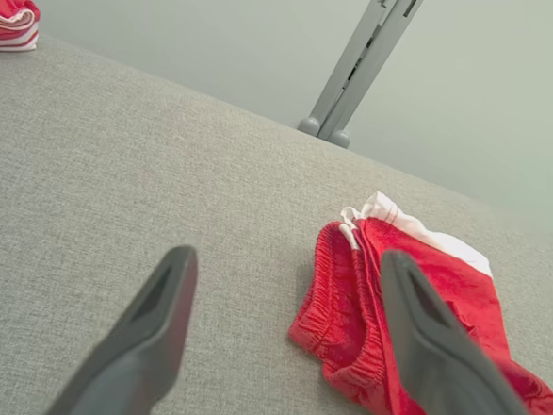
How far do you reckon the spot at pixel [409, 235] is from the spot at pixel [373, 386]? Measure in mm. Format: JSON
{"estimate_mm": 106}
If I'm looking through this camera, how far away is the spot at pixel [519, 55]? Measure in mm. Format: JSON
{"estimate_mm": 817}
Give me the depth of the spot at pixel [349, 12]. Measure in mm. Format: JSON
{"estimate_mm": 776}
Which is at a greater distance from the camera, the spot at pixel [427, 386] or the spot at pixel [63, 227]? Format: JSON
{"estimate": "spot at pixel [63, 227]"}
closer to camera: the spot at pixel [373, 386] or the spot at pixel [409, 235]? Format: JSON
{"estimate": "spot at pixel [373, 386]"}
